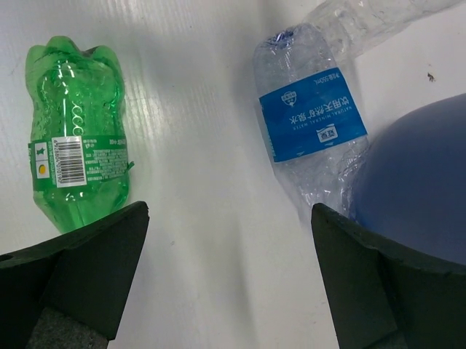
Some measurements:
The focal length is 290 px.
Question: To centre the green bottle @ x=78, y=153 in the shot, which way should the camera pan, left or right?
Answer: left

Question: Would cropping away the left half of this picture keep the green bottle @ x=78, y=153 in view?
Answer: no

